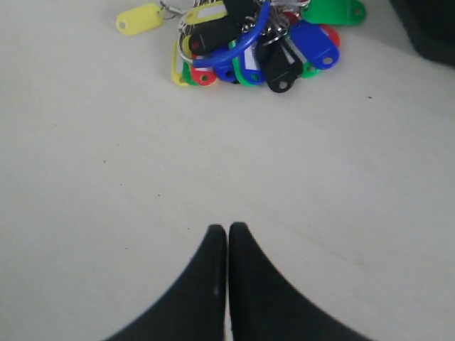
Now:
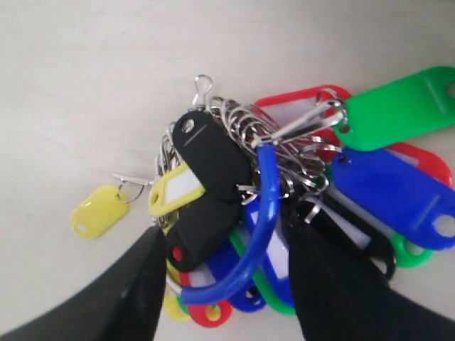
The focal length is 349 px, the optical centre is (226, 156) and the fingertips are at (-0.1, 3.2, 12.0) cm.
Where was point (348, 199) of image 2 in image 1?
[292, 45]
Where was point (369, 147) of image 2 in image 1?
[312, 21]
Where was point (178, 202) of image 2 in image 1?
[206, 18]
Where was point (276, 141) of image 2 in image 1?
[272, 3]
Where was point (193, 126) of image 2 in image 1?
out of view
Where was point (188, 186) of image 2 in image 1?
[216, 12]
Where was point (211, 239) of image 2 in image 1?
[219, 40]
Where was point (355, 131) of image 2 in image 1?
[309, 13]
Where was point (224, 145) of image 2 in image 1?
out of view
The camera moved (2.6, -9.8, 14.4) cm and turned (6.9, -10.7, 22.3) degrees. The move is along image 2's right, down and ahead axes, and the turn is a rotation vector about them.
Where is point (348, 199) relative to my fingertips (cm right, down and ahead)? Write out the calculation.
Same point in image 1: (292, 45)
Lens distortion: small
Corrected for the turn = (292, 45) rotated by (-6.9, 10.7, -22.3) degrees = (317, 56)
Shift in y = 56 - 199 = -143 px
Pixels from centre = 56 - 156 = -100 px
Depth = (focal length * move down - pixels from centre * move ahead) / shift = (349 * (-9.8) - (-100) * 14.4) / (-143) = (-3420.2 - (-1440)) / (-143) = -1980.2 / (-143) = 13.8 cm
Right of the camera = (x - centre x) * depth / focal length = (348 - 226) * 13.8 / 349 = 4.8 cm
Down from the camera = (y - centre y) * depth / focal length = (199 - 156) * 13.8 / 349 = 1.7 cm
From the fingertips = (right, down, depth) - fingertips = (4.8, 1.7, 13.8) - (-0.1, 3.2, 12.0) = (4.9, -1.5, 1.8) cm
Between the fingers? no
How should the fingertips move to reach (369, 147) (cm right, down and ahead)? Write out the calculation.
Same point in image 1: (312, 21)
Lens distortion: small
Corrected for the turn = (312, 21) rotated by (-6.9, 10.7, -22.3) degrees = (326, 26)
Shift in y = 26 - 147 = -121 px
Pixels from centre = 26 - 156 = -130 px
Depth = (focal length * move down - pixels from centre * move ahead) / shift = (349 * (-9.8) - (-130) * 14.4) / (-121) = (-3420.2 - (-1872)) / (-121) = -1548.2 / (-121) = 12.8 cm
Right of the camera = (x - centre x) * depth / focal length = (369 - 226) * 12.8 / 349 = 5.2 cm
Down from the camera = (y - centre y) * depth / focal length = (147 - 156) * 12.8 / 349 = -0.3 cm
From the fingertips = (right, down, depth) - fingertips = (5.2, -0.3, 12.8) - (-0.1, 3.2, 12.0) = (5.3, -3.5, 0.8) cm
Between the fingers? no
